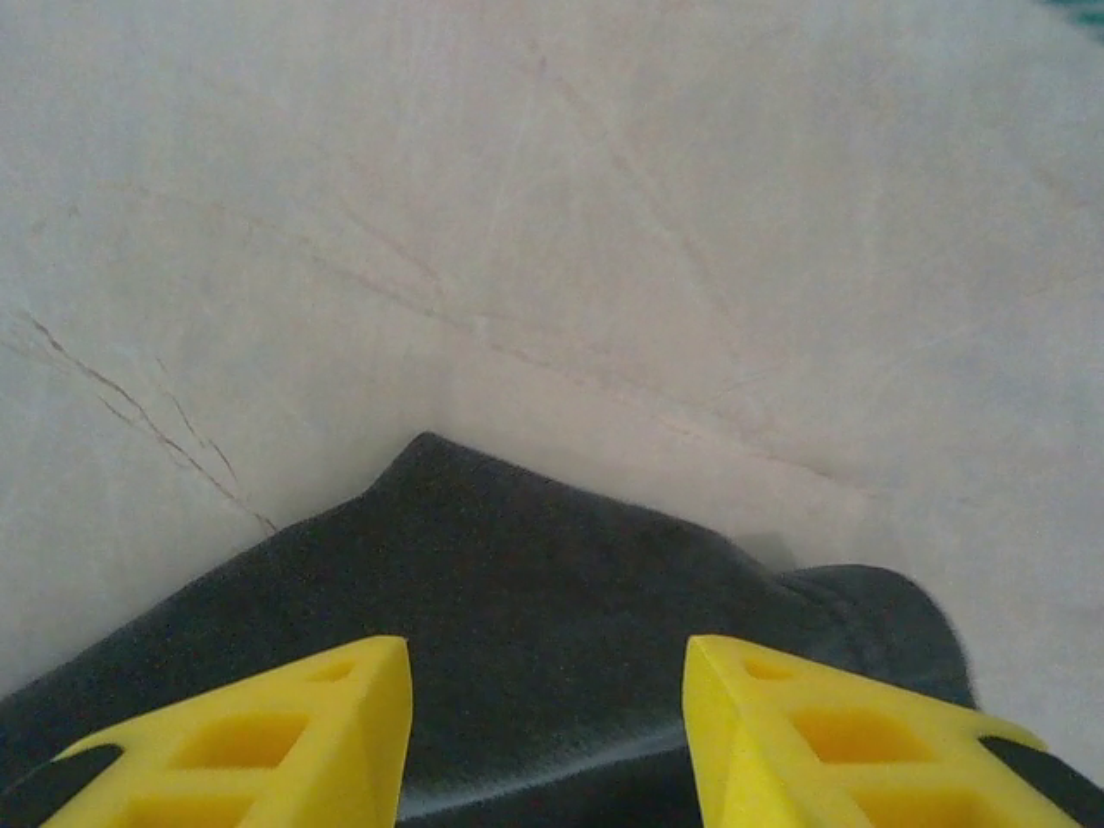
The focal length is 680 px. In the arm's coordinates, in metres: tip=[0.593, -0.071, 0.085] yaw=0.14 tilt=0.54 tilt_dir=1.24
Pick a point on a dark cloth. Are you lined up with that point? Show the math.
Dark cloth: pixel (535, 570)
Where the gripper would land: (485, 595)
Error right in the picture ≈ 0.011 m
Error up in the picture ≈ 0.005 m
Picture right, in the arm's axes = (cos(yaw), sin(yaw)) = (cos(0.14), sin(0.14)) = (0.990, 0.140)
Picture up, in the arm's axes = (-sin(yaw), cos(yaw)) = (-0.140, 0.990)
Move = error right * picture right + error up * picture up = 0.011 * (0.990, 0.140) + 0.005 * (-0.140, 0.990) = (0.010, 0.006) m
Goal = tip + move = (0.593, -0.071) + (0.010, 0.006) = (0.603, -0.065) m
Length of the move = sqrt(0.010^2 + 0.006^2) = 0.012 m
Lined up (within 0.02 m)? 0.012 < 0.02, so yes
